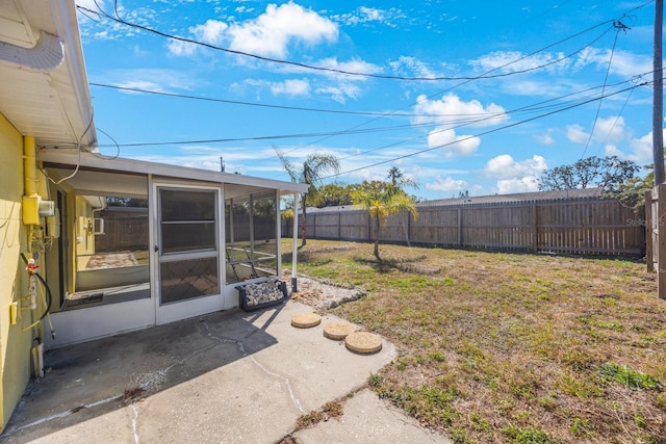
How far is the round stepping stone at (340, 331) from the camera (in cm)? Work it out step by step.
Edges: (323, 326), (357, 330)
Real size: about 41.4 cm
Size in the image = sqrt((357 - 323)^2 + (330 - 326)^2) = 34 px
Focal length: about 280 px
Distance from the camera = focal length * real size / size in the image = 280 * 41.4 / 34 = 340.9 cm
